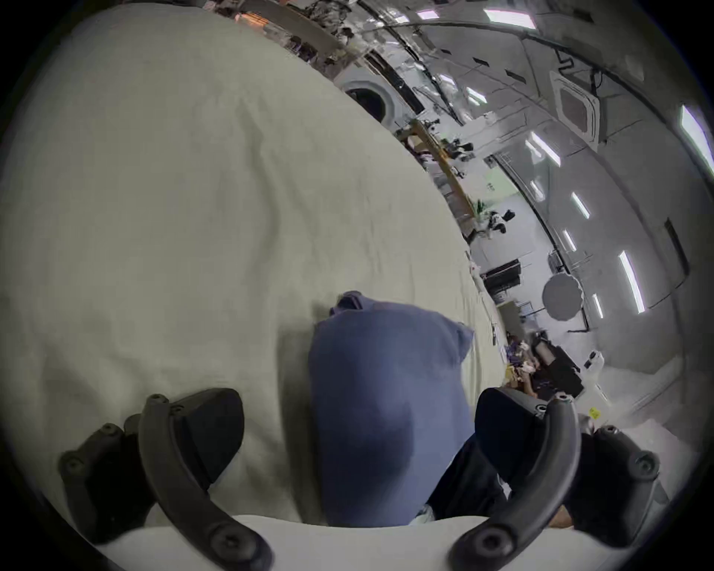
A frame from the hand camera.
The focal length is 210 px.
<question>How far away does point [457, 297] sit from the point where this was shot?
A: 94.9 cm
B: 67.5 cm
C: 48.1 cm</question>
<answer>C: 48.1 cm</answer>
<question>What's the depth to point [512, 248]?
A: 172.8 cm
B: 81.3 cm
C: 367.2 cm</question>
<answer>C: 367.2 cm</answer>
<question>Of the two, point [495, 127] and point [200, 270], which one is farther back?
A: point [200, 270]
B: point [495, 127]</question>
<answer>B: point [495, 127]</answer>
